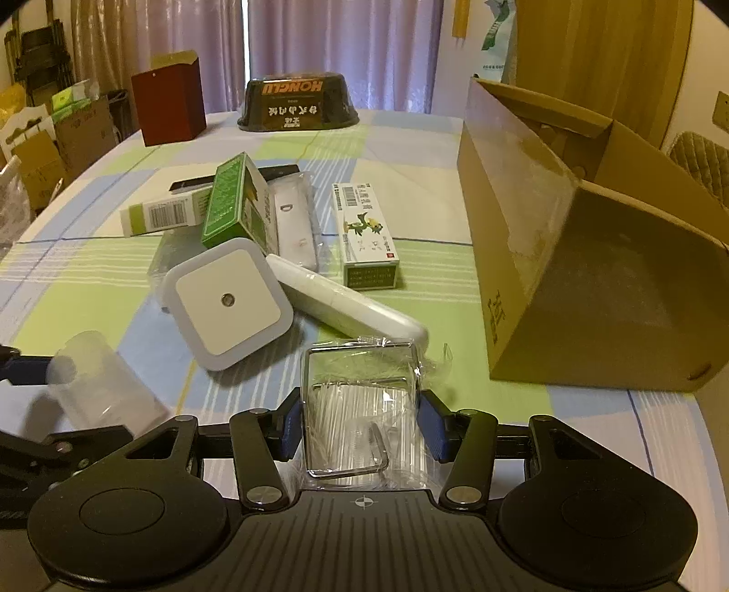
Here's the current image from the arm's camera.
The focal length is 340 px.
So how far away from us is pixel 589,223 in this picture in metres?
0.112 m
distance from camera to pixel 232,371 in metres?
0.193 m
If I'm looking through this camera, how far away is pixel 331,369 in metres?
0.142 m
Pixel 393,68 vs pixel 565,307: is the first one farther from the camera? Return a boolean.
true
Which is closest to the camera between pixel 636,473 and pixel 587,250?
pixel 636,473
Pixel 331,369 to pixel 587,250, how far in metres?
0.122 m
